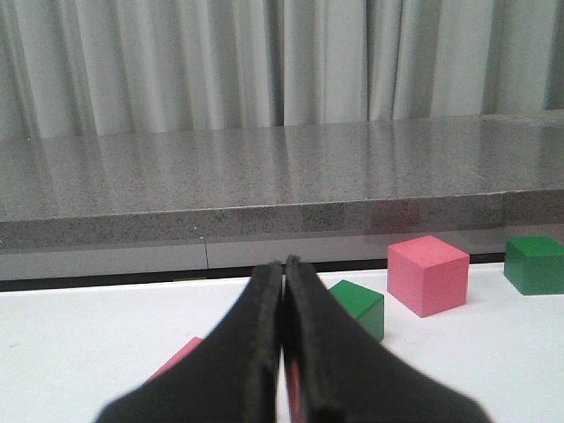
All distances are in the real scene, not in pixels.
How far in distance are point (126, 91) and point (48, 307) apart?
2.461ft

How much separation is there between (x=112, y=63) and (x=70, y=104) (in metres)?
0.163

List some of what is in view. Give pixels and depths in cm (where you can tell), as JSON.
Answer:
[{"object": "green cube", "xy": [356, 309]}, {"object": "pink cube", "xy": [427, 274], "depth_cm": 44.0}]

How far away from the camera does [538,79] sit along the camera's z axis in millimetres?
1112

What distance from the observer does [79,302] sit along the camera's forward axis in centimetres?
52.5

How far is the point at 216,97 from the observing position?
1.117m

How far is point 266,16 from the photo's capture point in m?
1.060

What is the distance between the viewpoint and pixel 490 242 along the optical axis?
55.5cm

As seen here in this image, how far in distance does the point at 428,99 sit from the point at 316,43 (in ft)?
1.102

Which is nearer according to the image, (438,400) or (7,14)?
(438,400)

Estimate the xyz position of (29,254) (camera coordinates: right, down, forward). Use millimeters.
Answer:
(-319, 78, 550)

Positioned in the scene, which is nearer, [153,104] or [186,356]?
[186,356]

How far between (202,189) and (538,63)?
96.2cm

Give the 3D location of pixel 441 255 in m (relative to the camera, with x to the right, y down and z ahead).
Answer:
(0.168, 0.067, 0.461)

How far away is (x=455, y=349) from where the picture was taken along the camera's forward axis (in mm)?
407

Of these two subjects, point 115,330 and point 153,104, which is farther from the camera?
point 153,104

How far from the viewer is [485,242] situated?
1.820ft

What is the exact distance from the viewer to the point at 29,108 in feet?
3.757
